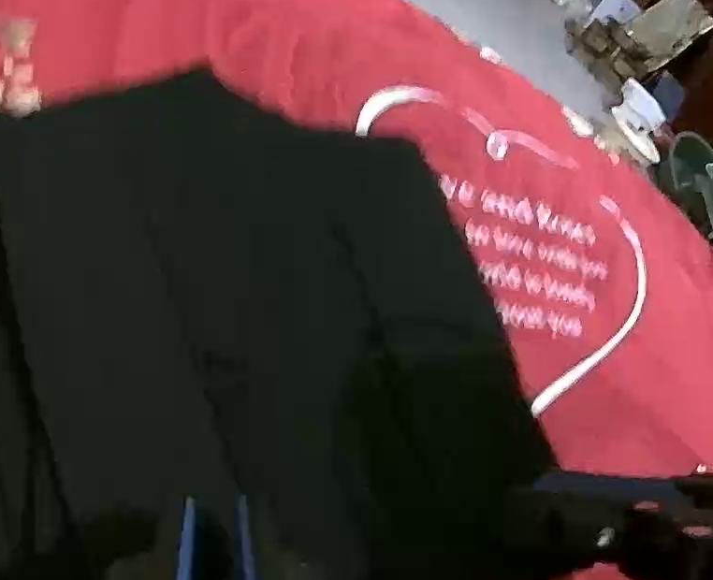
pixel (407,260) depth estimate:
0.239 metres
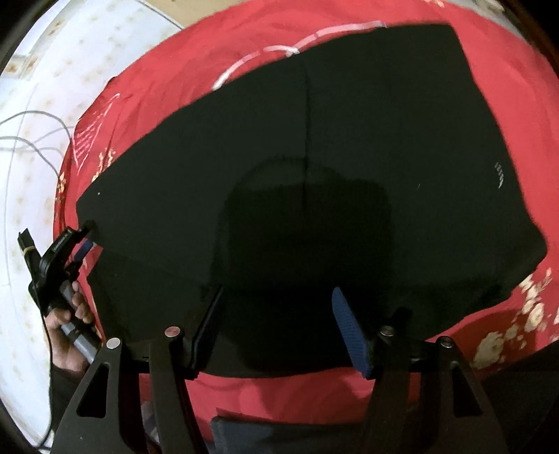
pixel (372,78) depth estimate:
0.098 metres
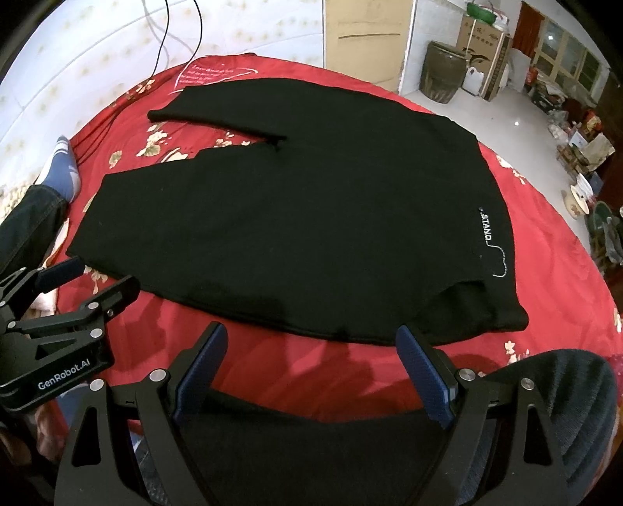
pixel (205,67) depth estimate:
0.446 metres
